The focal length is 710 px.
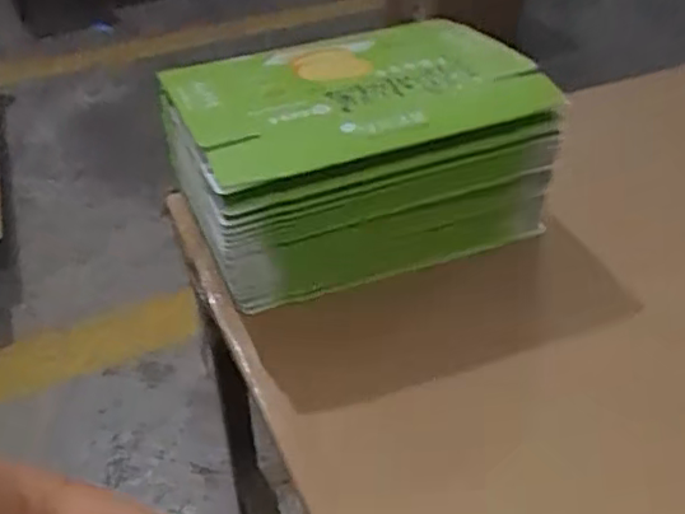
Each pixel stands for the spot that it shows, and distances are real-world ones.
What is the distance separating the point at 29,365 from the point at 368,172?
1.11 m

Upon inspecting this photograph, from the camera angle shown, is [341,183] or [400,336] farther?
[400,336]

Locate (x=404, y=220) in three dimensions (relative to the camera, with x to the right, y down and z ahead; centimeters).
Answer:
(4.9, -2.9, 56.8)

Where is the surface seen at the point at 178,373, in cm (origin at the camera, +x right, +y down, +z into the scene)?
(-30.8, 21.9, 134.3)

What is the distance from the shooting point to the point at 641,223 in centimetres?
67.4

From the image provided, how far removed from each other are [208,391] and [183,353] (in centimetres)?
15.4

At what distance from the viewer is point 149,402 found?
129.3 centimetres

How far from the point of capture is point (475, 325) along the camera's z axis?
28.74 inches

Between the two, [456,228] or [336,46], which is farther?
[336,46]

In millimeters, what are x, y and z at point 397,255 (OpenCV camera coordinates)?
(47, -2, 607)

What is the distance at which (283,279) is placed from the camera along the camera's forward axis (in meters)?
0.56

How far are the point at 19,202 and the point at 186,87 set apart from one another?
3.844ft

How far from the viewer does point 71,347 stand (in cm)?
147.6

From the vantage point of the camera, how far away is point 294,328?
0.70 m

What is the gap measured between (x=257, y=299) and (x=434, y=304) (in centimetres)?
19.4

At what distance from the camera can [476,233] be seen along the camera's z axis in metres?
0.61

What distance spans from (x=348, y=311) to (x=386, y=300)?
3.8 cm

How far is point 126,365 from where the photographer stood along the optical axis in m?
1.37

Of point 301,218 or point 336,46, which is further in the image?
point 336,46

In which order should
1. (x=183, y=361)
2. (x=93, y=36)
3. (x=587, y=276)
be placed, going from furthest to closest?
(x=93, y=36), (x=183, y=361), (x=587, y=276)

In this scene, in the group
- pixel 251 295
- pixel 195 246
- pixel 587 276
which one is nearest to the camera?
pixel 251 295

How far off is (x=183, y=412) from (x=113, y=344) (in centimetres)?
30.8

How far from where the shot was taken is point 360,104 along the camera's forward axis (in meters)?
0.54
